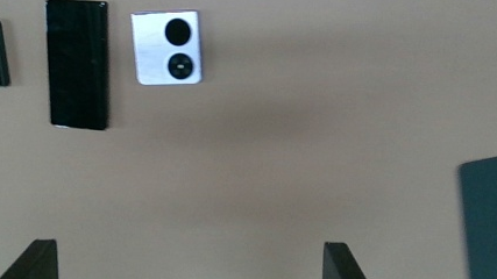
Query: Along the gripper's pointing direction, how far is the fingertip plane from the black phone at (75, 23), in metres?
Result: Something like 0.365 m.
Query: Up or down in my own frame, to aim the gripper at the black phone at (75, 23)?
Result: Shift up.
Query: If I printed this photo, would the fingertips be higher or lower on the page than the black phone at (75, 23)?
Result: The fingertips are lower in the photo.
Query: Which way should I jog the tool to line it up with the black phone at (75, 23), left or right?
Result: The answer is left.
